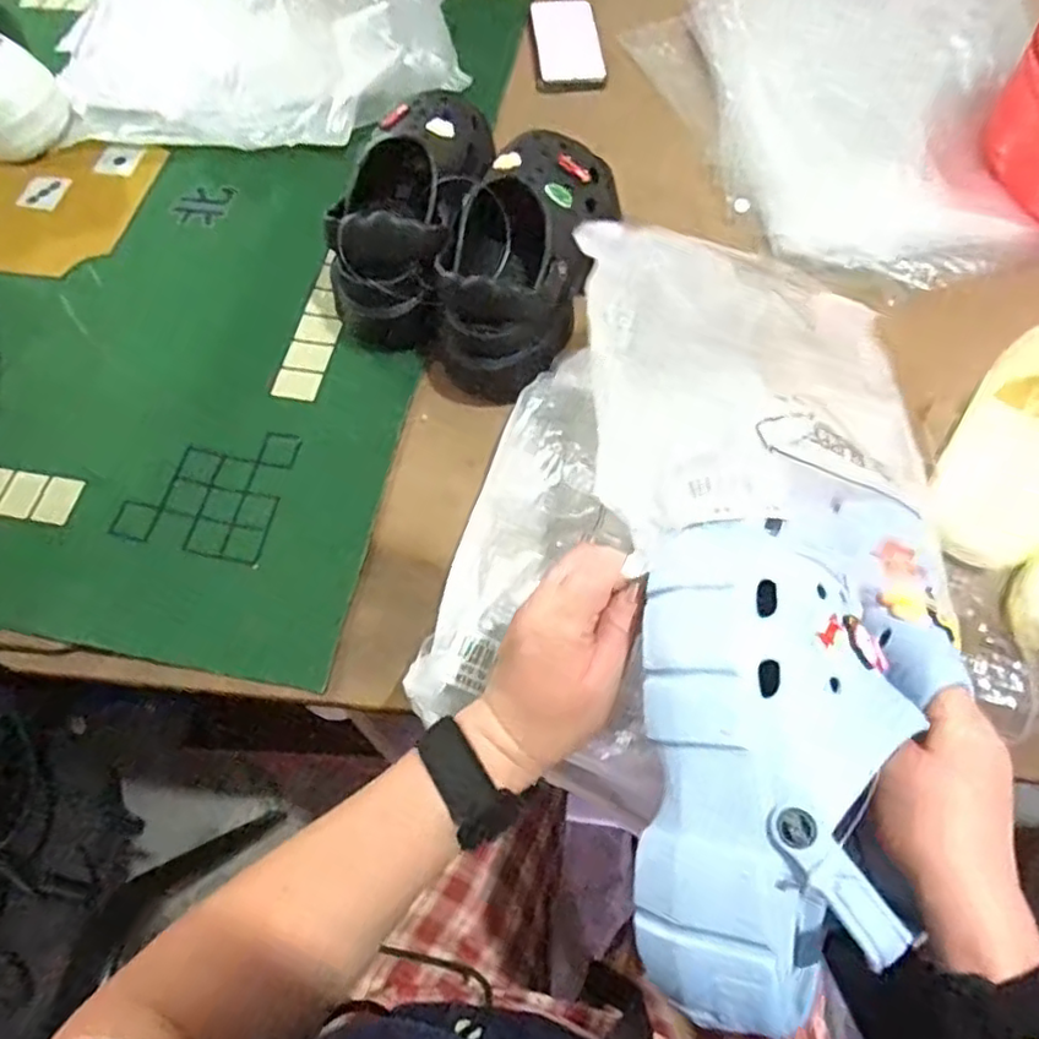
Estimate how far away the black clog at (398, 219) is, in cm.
65.3
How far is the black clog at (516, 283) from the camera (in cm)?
62.6
